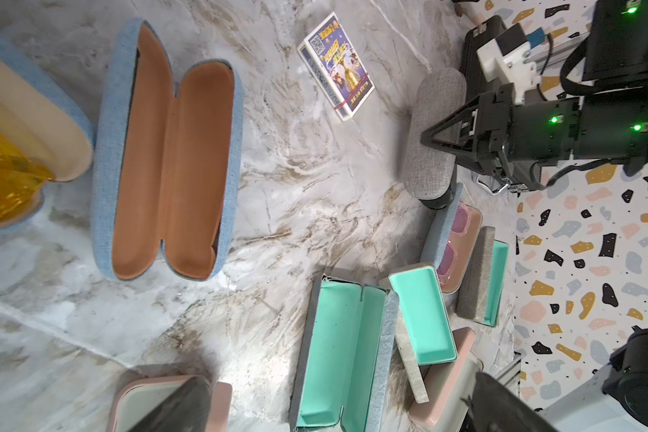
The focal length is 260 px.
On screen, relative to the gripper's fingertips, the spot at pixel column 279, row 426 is lower.
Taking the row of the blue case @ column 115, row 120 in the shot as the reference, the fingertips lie below it.
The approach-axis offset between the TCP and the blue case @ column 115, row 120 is 10.4cm.
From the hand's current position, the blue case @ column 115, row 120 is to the left.
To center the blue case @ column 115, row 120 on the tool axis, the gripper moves 13.0cm left and 7.6cm up.
